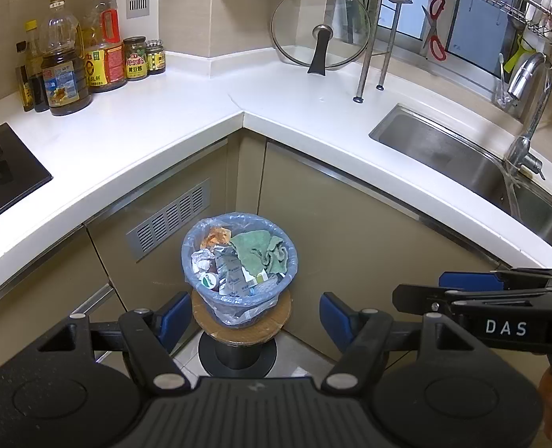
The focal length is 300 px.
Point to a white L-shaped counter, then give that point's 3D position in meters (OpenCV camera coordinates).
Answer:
(169, 118), at (-0.208, -0.211, 0.532)

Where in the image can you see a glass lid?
[319, 27]

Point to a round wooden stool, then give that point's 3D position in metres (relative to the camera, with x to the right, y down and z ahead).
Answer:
(242, 333), at (-0.081, 0.274, 0.705)

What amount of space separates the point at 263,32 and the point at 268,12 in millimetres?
75

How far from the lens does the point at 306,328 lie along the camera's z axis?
94.8cm

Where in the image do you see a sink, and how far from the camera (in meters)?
(461, 161), 0.782 meters

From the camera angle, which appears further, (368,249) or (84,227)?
(368,249)

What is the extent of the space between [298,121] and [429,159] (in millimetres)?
507

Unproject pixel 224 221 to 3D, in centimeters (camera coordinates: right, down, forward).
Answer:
(-12.1, -0.6, 69.6)

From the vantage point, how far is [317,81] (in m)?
0.828

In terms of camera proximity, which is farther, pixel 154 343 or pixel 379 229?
pixel 379 229

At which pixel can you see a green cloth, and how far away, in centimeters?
[262, 251], 64.5 centimeters

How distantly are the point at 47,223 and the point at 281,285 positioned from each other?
436 mm

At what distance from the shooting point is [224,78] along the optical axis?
0.738 m

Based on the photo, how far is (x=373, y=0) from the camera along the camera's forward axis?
77.3cm

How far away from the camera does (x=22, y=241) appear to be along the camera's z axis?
0.908 ft

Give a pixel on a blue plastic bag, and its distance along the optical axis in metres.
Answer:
(239,296), 0.553 metres

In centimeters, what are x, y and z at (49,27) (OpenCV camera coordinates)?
(-47.3, -42.7, 38.1)

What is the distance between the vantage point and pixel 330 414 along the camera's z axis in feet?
0.165

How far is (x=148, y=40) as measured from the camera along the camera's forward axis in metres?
0.716

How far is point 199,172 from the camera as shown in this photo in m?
0.594

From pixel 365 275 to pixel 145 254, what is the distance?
48.6 cm

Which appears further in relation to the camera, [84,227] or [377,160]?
[377,160]
